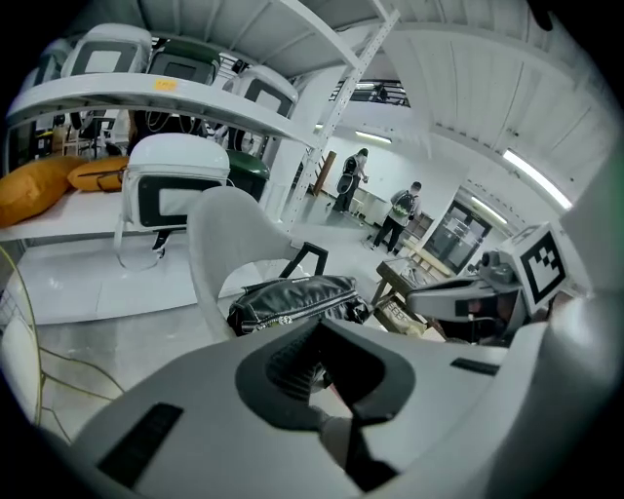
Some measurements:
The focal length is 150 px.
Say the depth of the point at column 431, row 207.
3.082 metres
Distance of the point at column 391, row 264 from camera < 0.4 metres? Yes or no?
no
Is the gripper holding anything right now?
No, the gripper doesn't appear to be holding anything.
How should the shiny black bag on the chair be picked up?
Grip it by its raised handle and lift slowly so that it doesn't snag on the chair.
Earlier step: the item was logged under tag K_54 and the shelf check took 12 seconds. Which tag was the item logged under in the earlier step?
The item was logged under tag K_54.
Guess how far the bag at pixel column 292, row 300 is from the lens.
0.223 metres
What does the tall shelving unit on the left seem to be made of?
White painted metal
